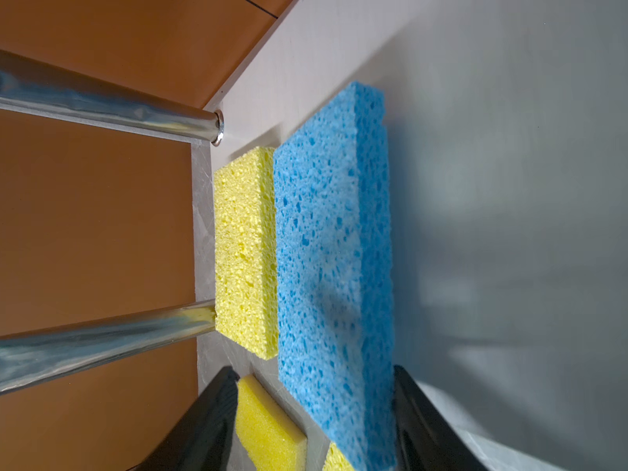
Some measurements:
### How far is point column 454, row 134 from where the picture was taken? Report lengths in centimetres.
approximately 8.9 cm

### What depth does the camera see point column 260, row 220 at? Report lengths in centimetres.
approximately 16.0 cm

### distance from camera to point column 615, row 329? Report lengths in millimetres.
approximately 64 mm

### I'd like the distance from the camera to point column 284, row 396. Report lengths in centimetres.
approximately 28.8 cm

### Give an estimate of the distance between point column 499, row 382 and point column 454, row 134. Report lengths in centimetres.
approximately 7.5 cm

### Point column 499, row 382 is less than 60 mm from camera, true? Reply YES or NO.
NO

